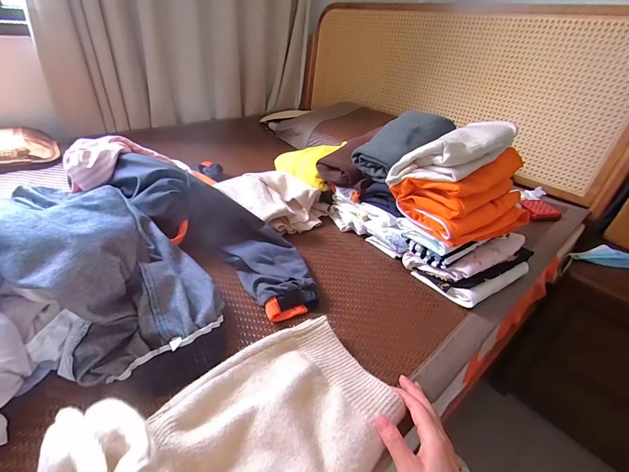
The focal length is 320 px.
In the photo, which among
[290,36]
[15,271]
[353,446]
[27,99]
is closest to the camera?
[353,446]

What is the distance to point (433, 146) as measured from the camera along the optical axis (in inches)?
20.18

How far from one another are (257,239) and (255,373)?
0.300 metres

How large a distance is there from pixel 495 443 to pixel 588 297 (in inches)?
25.00

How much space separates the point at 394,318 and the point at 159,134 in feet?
3.569

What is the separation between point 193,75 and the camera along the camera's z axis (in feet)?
4.202

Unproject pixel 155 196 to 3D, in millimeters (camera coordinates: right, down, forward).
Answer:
(-299, -74, 591)

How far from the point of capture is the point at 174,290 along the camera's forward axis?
17.67 inches

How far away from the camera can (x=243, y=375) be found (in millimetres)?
397

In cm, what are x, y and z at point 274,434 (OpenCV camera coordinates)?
(-4.3, 20.9, 33.3)

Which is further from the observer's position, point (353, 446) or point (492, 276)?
point (492, 276)

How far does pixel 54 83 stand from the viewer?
1001mm

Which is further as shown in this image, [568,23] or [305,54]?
[305,54]

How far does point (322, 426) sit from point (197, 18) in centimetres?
137.8

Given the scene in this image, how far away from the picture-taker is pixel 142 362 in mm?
389

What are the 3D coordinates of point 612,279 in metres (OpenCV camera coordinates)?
(0.654, 0.095, 0.692)

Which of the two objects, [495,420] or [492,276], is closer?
[492,276]

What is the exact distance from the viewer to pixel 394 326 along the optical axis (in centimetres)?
51.4

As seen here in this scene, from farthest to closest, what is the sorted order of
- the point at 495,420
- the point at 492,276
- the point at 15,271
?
the point at 495,420 > the point at 492,276 > the point at 15,271

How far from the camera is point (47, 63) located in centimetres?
96.6

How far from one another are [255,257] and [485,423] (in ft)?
3.392

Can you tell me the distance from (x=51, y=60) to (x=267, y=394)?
3.944 feet

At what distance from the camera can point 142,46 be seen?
1114 mm
